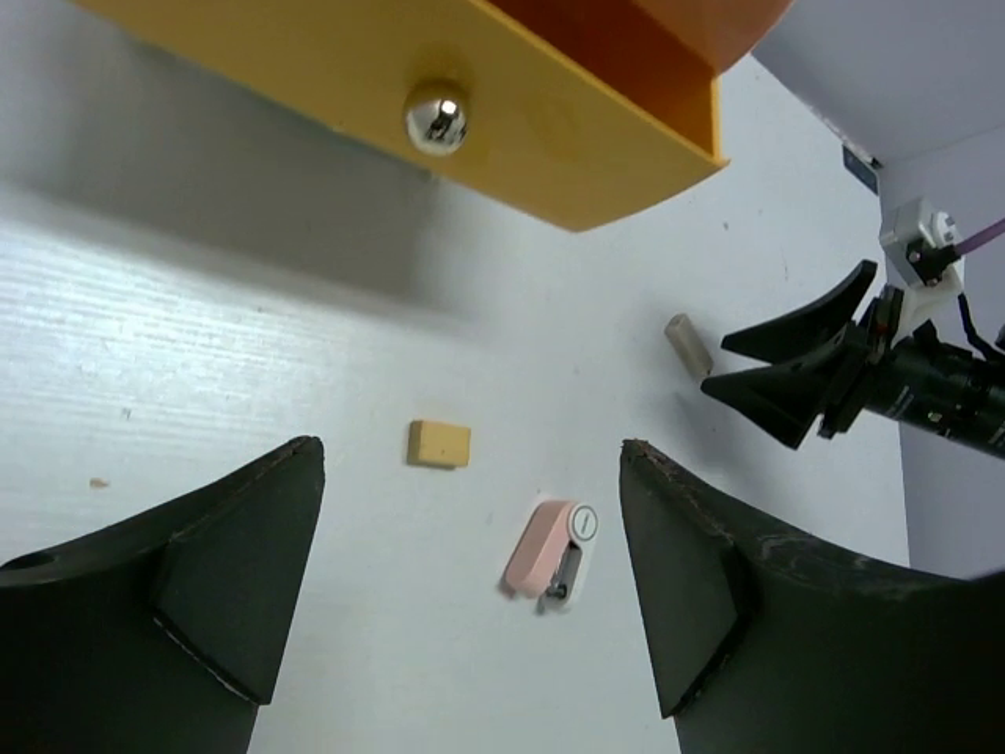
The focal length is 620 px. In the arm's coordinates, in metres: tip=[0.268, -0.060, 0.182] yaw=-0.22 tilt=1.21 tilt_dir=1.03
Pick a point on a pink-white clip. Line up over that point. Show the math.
Pink-white clip: at (550, 553)
Going straight down, the gripper lands at: (241, 480)
Offset right in the image ~ 0.171 m
Offset up in the image ~ -0.037 m
Image right, in the arm's axes = (cos(yaw), sin(yaw)) = (cos(-0.22), sin(-0.22)) = (0.976, -0.218)
Image up, in the arm's axes = (-sin(yaw), cos(yaw)) = (0.218, 0.976)
Move = offset right * image right + offset up * image up = 0.171 * (0.976, -0.218) + (-0.037) * (0.218, 0.976) = (0.159, -0.073) m
New position = tip + move = (0.268, -0.060) + (0.159, -0.073) = (0.427, -0.133) m
Distance to move = sqrt(0.159**2 + (-0.073)**2) = 0.175 m
Lined up before the move (within 0.02 m)? 0.175 >= 0.02, so no
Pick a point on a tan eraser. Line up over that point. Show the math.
Tan eraser: at (437, 445)
Going straight down, the gripper lands at: (241, 480)
Offset right in the image ~ 0.098 m
Offset up in the image ~ 0.022 m
Image right, in the arm's axes = (cos(yaw), sin(yaw)) = (cos(-0.22), sin(-0.22)) = (0.976, -0.218)
Image up, in the arm's axes = (-sin(yaw), cos(yaw)) = (0.218, 0.976)
Move = offset right * image right + offset up * image up = 0.098 * (0.976, -0.218) + 0.022 * (0.218, 0.976) = (0.100, 0.000) m
New position = tip + move = (0.268, -0.060) + (0.100, 0.000) = (0.368, -0.060) m
Distance to move = sqrt(0.100**2 + 0.000**2) = 0.100 m
Lined up before the move (within 0.02 m)? 0.100 >= 0.02, so no
